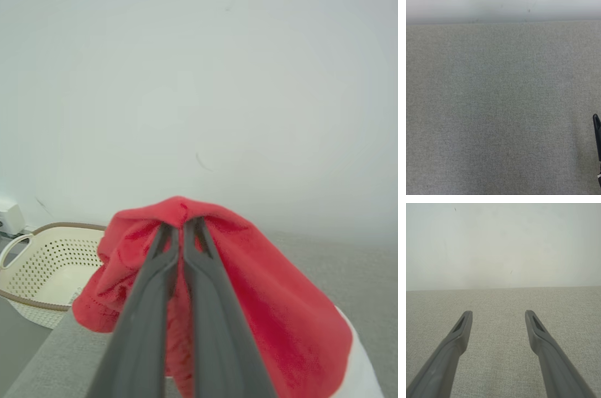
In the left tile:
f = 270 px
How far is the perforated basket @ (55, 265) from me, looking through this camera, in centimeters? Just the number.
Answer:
68.7
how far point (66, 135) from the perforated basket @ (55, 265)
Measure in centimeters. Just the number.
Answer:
36.5
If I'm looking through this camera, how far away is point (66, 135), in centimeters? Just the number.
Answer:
52.1
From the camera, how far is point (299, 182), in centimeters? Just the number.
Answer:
43.5
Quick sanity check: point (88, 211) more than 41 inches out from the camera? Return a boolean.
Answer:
False
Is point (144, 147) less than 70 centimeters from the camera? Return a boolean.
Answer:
True
